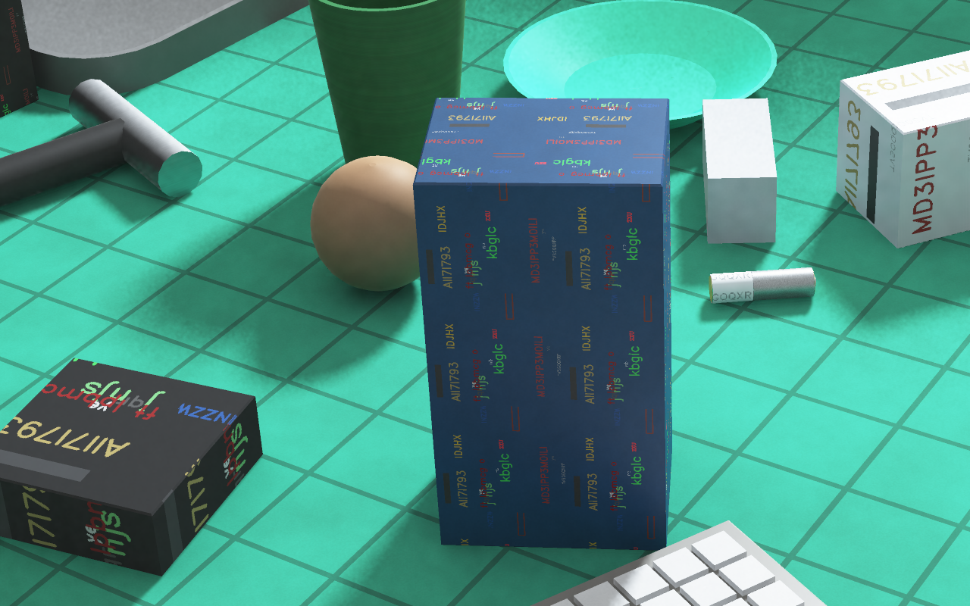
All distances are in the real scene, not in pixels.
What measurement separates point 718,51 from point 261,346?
1.202 ft

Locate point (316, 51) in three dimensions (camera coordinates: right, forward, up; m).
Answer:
(-0.101, 1.354, 0.151)

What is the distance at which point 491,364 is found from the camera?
0.898 m

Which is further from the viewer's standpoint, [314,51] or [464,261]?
[314,51]

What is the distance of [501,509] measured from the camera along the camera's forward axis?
3.074ft

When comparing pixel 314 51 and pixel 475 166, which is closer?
pixel 475 166

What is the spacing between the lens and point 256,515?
0.975 m

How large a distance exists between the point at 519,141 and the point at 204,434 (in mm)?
202

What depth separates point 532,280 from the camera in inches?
34.41

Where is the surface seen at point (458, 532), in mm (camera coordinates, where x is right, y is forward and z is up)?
(-11, 946, -96)

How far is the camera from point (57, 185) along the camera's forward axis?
122.2 cm

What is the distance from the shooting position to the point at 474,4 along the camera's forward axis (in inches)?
55.10

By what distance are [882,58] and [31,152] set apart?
489 millimetres

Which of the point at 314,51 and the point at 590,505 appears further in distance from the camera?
the point at 314,51

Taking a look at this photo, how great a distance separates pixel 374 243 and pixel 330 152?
0.177 m

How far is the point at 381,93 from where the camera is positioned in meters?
1.164

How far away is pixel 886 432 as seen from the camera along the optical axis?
100.3cm
